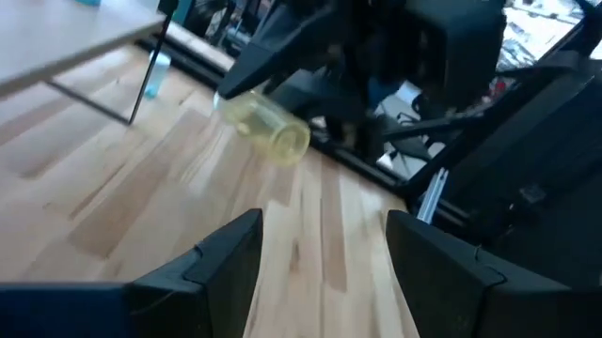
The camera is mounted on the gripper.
What's the depth of the surface at (x=200, y=216) in this frame in millimetres?
Answer: 346 mm.
What's the spatial distance between the surface at (x=172, y=236) and the surface at (x=434, y=257) in millimetres?
Answer: 289 mm.
farther from camera: the surface at (x=434, y=257) or the surface at (x=137, y=250)?
Answer: The surface at (x=137, y=250).
What depth would a depth sensor at the camera report for the surface at (x=172, y=236) in millimetres?
Answer: 309 mm.
What depth would a depth sensor at the camera report for the surface at (x=471, y=174) in millimetres?
Answer: 673 mm.
Taking depth into account, what's the distance between the surface at (x=467, y=309) and the surface at (x=471, y=174) in millimetres?
Answer: 696 mm.
